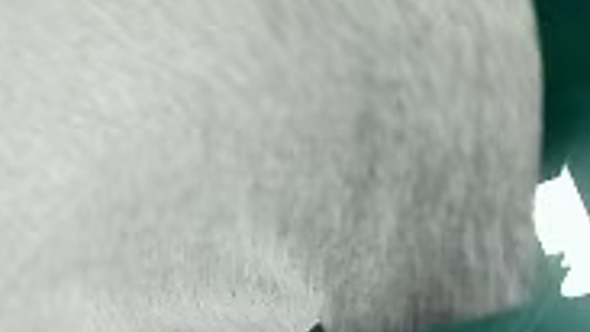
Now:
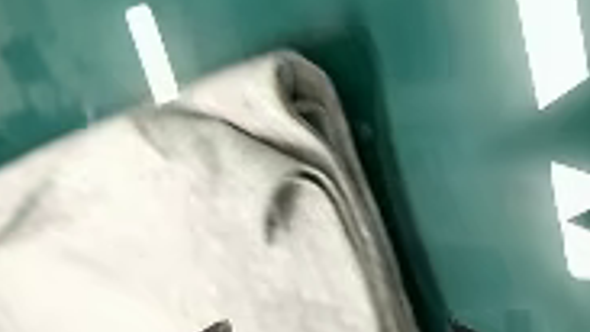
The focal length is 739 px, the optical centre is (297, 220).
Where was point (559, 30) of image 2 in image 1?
out of view
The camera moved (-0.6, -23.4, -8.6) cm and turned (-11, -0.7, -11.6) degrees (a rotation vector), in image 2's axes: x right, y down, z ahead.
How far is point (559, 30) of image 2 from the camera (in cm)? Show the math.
Match in image 1: out of view, so can't triangulate
Depth by eye ≈ 16.9 cm
